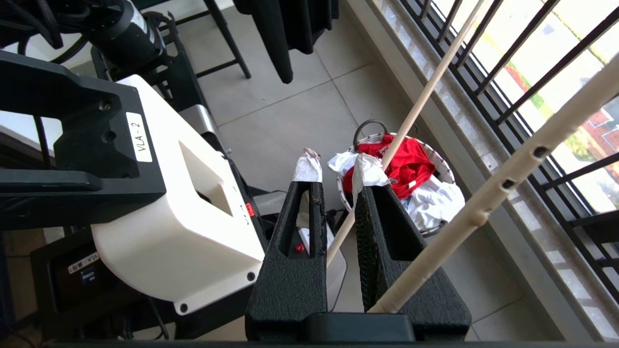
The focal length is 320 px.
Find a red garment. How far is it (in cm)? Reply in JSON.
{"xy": [411, 167], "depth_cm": 99.8}
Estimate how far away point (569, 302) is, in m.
0.939
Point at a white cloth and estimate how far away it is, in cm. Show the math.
Location: (342, 161)
Edges: (334, 171), (350, 152)
Apparent size = sqrt((350 - 334)**2 + (171 - 152)**2) = 25 px
Real size ~ 8.4 cm
Depth = focal length * real size / apparent size = 320 * 8.4 / 25 = 107.5 cm
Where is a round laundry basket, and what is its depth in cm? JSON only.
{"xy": [446, 174], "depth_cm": 99.9}
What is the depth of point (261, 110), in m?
1.515
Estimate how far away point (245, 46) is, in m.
1.643
